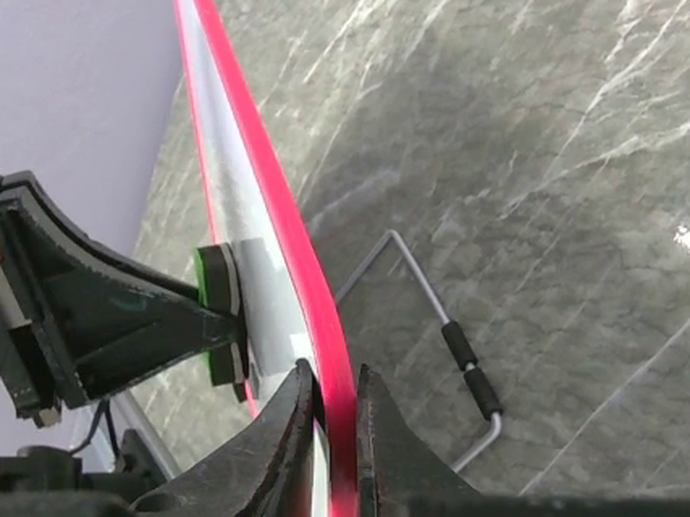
**Question:** Guess how far the surface at (658, 63) is from the lens. Round it.
**Answer:** 0.28 meters

**Question:** Can you see the eraser? Answer yes or no.
**Answer:** yes

